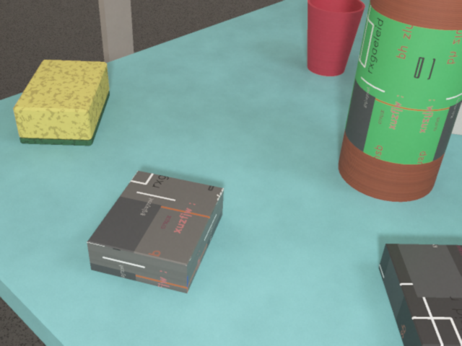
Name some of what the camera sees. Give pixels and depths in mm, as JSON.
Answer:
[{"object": "box", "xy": [157, 231], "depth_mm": 390}]

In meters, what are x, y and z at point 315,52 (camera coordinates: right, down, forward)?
(0.100, -0.143, 0.656)

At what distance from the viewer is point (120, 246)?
0.376 meters

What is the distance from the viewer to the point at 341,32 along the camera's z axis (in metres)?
0.629

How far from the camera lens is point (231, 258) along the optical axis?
16.24 inches

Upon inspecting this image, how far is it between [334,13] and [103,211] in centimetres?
34.5

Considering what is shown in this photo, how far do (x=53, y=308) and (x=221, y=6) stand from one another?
11.186 ft

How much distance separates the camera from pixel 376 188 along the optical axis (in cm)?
47.3

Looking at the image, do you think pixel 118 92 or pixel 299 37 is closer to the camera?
pixel 118 92

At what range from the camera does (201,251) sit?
39.9 centimetres

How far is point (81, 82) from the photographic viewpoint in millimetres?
544

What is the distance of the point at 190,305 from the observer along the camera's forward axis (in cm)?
37.4

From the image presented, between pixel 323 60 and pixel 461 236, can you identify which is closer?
pixel 461 236

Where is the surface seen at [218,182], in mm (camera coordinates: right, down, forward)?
(-11, 9, 487)

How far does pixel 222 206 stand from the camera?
0.445m

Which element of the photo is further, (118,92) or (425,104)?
(118,92)

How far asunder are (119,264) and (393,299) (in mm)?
190

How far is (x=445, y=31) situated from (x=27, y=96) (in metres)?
0.366
